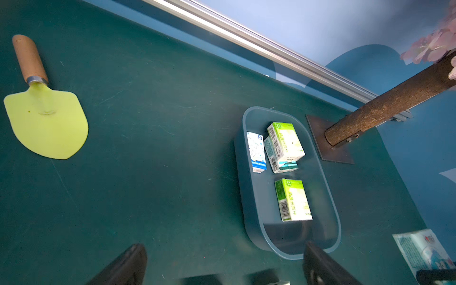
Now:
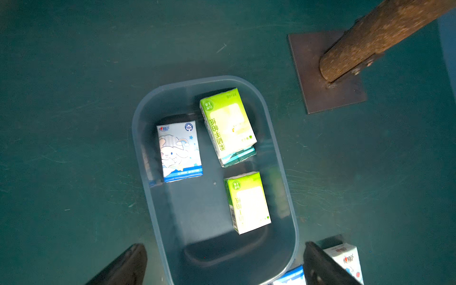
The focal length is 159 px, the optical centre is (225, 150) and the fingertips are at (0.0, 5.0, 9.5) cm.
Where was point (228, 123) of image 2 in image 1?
[289, 138]
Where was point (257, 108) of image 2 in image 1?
[304, 137]
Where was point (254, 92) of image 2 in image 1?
[303, 128]
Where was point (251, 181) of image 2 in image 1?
[297, 183]
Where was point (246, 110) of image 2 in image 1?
[298, 137]
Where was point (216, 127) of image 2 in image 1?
[283, 138]
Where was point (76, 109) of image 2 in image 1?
[187, 107]
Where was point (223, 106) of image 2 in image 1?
[286, 129]
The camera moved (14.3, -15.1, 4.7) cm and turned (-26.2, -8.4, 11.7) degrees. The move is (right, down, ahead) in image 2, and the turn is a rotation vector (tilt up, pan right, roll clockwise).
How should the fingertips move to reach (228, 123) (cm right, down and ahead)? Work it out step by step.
Match in image 1: (289, 138)
Lens distortion: small
With the camera's turn undone = (289, 138) rotated by (26.2, 8.4, -11.7) degrees = (320, 31)
Parallax in x = 320 - 228 = 92 px
Pixels from centre = 320 - 225 = 95 px
Depth = (focal length · move right - pixels from centre · move ahead) / parallax = (159 · 14.3 - 95 · 4.7) / 92 = (2273.7 - 446.5) / 92 = 1827.2 / 92 = 19.9 cm
Right of the camera ≈ 0.3 cm
Down from the camera ≈ -3.2 cm
From the fingertips = (right, down, depth) - fingertips = (0.3, -3.2, 19.9) - (0.0, 5.0, 9.5) = (0.3, -8.2, 10.4) cm
If I closed now, would that point be between the fingertips? no
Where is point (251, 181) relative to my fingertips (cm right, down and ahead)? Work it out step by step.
Match in image 1: (297, 183)
Lens distortion: small
With the camera's turn undone = (297, 183) rotated by (26.2, 8.4, -11.7) degrees = (329, 89)
Parallax in y = 89 - 181 = -92 px
Pixels from centre = 89 - 150 = -61 px
Depth = (focal length · move down - pixels from centre · move ahead) / parallax = (159 · (-15.1) - (-61) · 4.7) / (-92) = (-2400.9 - (-286.7)) / (-92) = -2114.2 / (-92) = 23.0 cm
Right of the camera ≈ 3.6 cm
Down from the camera ≈ 4.1 cm
From the fingertips = (right, down, depth) - fingertips = (3.6, 4.1, 23.0) - (0.0, 5.0, 9.5) = (3.6, -0.9, 13.5) cm
If I closed now, would that point be between the fingertips? no
